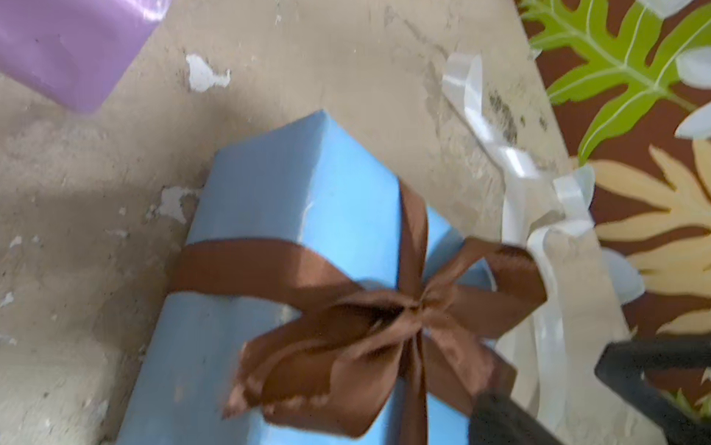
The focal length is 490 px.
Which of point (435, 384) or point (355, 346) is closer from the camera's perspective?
point (355, 346)

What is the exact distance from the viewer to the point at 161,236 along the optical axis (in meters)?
0.217

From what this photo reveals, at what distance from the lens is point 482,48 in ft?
1.874

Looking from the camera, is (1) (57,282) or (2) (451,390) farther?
(2) (451,390)

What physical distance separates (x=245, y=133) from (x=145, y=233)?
8.5cm

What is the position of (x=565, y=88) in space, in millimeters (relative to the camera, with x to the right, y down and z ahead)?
(277, -177, 743)

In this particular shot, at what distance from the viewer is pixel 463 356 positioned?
0.218m

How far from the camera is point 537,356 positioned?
482 mm

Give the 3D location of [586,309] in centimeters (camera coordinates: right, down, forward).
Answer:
(22.5, 7.6, 59.6)

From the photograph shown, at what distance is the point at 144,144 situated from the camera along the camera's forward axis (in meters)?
0.218

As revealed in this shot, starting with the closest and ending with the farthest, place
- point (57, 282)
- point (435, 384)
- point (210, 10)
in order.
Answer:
point (57, 282) → point (435, 384) → point (210, 10)

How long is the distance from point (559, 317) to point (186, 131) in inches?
16.39

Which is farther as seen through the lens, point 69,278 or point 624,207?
point 624,207

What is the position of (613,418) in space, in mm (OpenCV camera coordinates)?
(233, 167, 574)

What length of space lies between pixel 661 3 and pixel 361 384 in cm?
68.5

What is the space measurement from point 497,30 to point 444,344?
0.505 m

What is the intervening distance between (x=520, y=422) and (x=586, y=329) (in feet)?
1.719

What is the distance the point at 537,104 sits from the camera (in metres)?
0.657

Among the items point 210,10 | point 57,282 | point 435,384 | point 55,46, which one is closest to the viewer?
point 55,46

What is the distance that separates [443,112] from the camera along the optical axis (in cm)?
45.9

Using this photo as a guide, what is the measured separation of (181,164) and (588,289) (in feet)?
1.661

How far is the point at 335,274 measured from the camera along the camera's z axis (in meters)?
0.181

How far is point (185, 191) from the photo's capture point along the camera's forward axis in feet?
0.761
